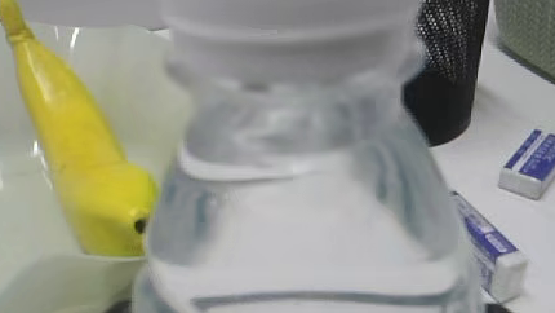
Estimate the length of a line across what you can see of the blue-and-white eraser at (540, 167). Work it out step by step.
Actual size: about 2.1 cm
Endpoints: (517, 150), (554, 177)
Size in the image = sqrt((554 - 517)^2 + (177 - 150)^2) = 46 px
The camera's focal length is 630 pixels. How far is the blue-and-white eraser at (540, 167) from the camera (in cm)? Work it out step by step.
Distance from the camera = focal length * actual size / size in the image = 630 * 2.1 / 46 = 28.8 cm
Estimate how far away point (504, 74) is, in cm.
40.0
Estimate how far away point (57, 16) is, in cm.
44.1
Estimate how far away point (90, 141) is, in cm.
27.5
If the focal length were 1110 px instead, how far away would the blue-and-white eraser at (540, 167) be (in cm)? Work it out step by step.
Distance from the camera = focal length * actual size / size in the image = 1110 * 2.1 / 46 = 50.7 cm
